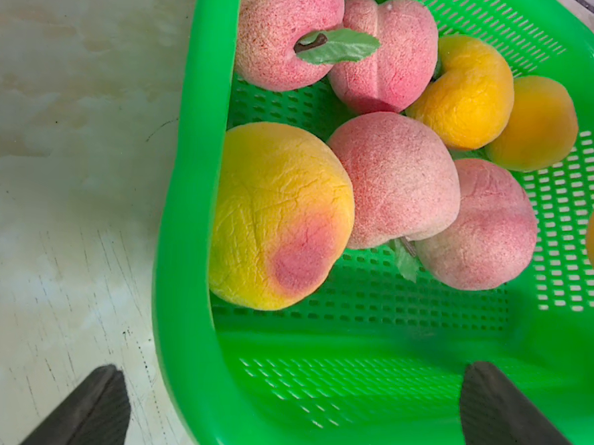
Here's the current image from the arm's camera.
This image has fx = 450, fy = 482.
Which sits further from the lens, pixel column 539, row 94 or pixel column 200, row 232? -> pixel column 539, row 94
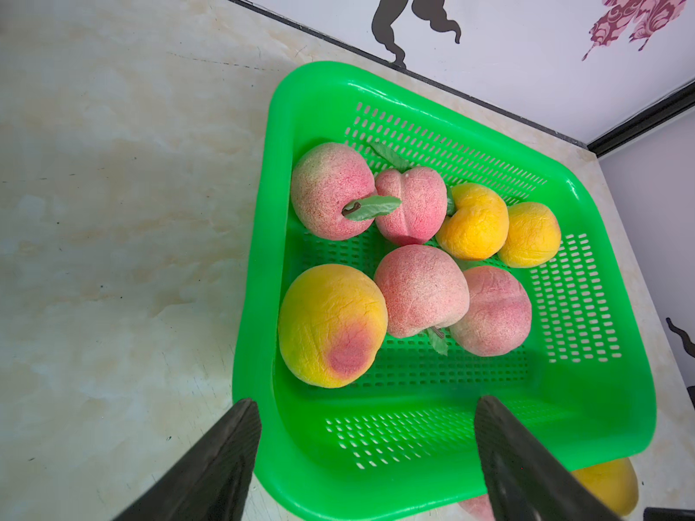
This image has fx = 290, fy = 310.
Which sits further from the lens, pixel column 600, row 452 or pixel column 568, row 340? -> pixel column 568, row 340
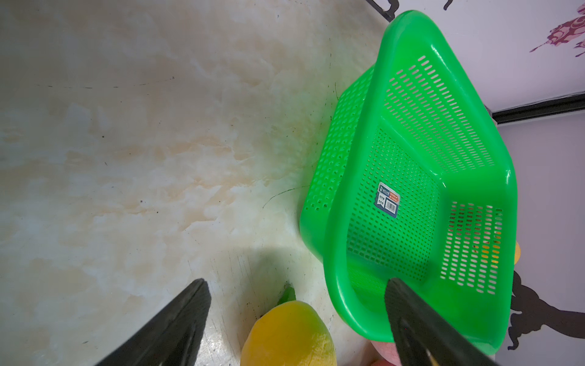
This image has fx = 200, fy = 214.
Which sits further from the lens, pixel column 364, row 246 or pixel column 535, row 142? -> pixel column 535, row 142
